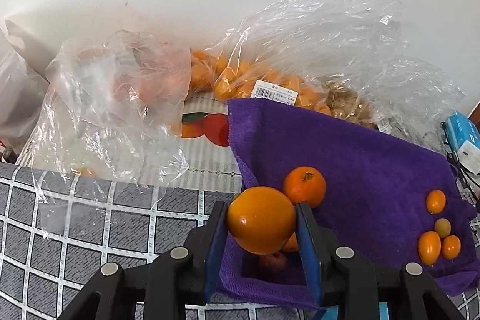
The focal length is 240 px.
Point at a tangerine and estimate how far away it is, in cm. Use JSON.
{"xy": [305, 187], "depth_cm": 20.9}
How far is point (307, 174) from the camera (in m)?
0.214
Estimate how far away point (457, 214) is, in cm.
24.7
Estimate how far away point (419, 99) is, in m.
0.353
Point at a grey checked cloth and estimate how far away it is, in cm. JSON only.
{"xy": [73, 227], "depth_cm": 15.2}
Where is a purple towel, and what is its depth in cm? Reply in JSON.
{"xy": [361, 173], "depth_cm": 28.2}
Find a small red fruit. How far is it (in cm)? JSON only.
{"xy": [273, 262], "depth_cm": 17.0}
